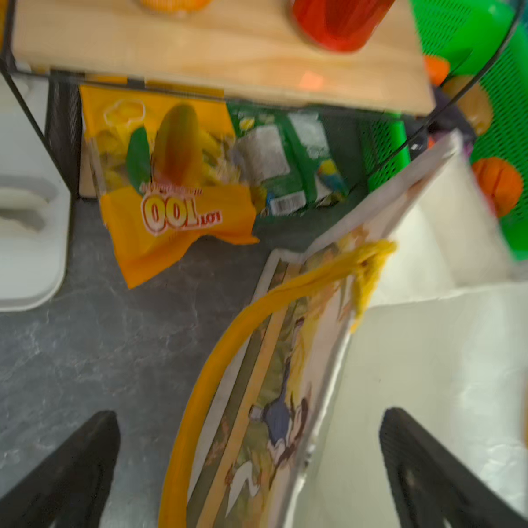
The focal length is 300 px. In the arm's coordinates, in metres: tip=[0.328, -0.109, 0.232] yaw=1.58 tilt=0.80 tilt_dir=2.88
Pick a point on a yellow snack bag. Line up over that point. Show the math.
Yellow snack bag: at (175, 195)
Going straight down, the gripper lands at: (182, 382)
Offset right in the image ≈ -0.021 m
Offset up in the image ≈ 0.144 m
Image right, in the arm's axes = (cos(yaw), sin(yaw)) = (cos(1.58), sin(1.58)) = (-0.009, 1.000)
Image up, in the arm's axes = (-sin(yaw), cos(yaw)) = (-1.000, -0.009)
Move = offset right * image right + offset up * image up = -0.021 * (-0.009, 1.000) + 0.144 * (-1.000, -0.009) = (-0.144, -0.022) m
Goal = tip + move = (0.328, -0.109) + (-0.144, -0.022) = (0.184, -0.131) m
Distance to move = sqrt((-0.144)^2 + (-0.022)^2) = 0.146 m
Already lined up (within 0.02 m)? 0.146 >= 0.02, so no
